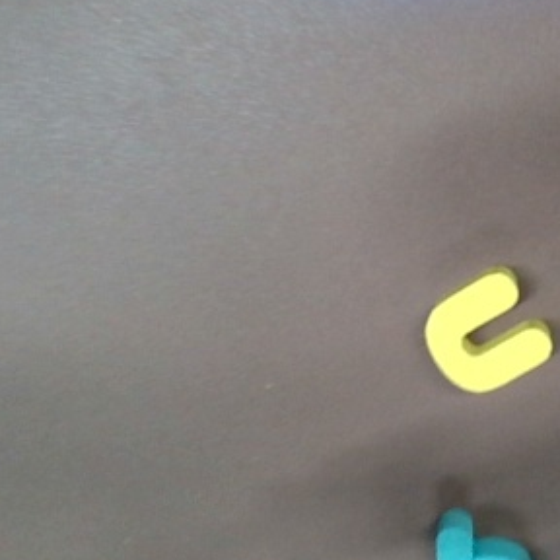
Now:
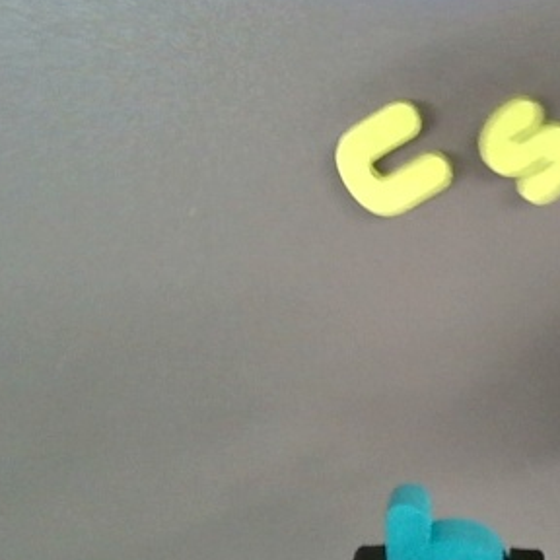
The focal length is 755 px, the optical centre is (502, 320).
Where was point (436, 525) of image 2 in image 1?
moved
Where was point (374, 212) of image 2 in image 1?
[465, 388]
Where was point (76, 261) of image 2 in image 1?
[147, 436]
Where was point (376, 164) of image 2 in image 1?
[469, 336]
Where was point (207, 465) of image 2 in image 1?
out of view
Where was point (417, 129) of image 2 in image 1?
[515, 299]
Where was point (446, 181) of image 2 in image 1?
[546, 353]
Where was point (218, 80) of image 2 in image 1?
[300, 249]
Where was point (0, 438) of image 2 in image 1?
out of view
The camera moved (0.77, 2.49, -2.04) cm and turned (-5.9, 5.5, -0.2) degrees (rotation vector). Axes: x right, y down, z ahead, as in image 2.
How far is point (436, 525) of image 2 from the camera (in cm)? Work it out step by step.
Match in image 1: it moved, so can't triangulate
Depth by eye ≈ 14.6 cm
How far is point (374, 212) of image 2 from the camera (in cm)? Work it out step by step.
Match in image 1: (465, 388)
Lens distortion: small
With the camera's turn undone = (465, 388) rotated by (5.9, -5.5, 0.2) degrees = (392, 310)
Shift in y = 310 − 212 = 98 px
Pixels from centre = 310 − 320 = -10 px
Depth = (focal length × move down − pixels from centre × move ahead) ÷ shift = (755 × 2.49 − (-10) × (-2.04)) ÷ 98 = (1879.95 − 20.4) ÷ 98 = 1859.55 ÷ 98 = 19.0 cm
